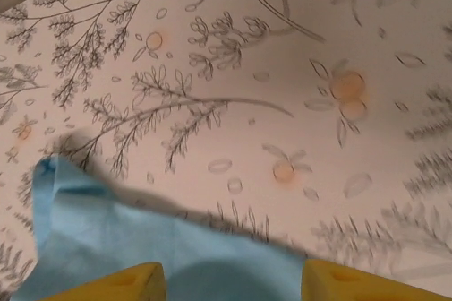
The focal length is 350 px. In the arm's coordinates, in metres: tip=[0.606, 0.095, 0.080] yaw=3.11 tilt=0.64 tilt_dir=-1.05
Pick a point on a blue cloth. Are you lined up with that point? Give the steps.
Blue cloth: pixel (233, 287)
Where the gripper would land if lowered vertically: (281, 241)
Offset right in the image ≈ -0.020 m
Offset up in the image ≈ -0.020 m
Image right, in the arm's axes = (cos(yaw), sin(yaw)) = (cos(3.11), sin(3.11)) = (-1.000, 0.032)
Image up, in the arm's axes = (-sin(yaw), cos(yaw)) = (-0.032, -1.000)
Move = offset right · image right + offset up · image up = -0.020 · (-1.000, 0.032) + (-0.020) · (-0.032, -1.000) = (0.021, 0.019) m
Goal = tip + move = (0.606, 0.095) + (0.021, 0.019) = (0.627, 0.114) m
Distance to move = √(0.021² + 0.019²) = 0.028 m
Lined up (within 0.02 m)? 0.028 ≥ 0.02, so no
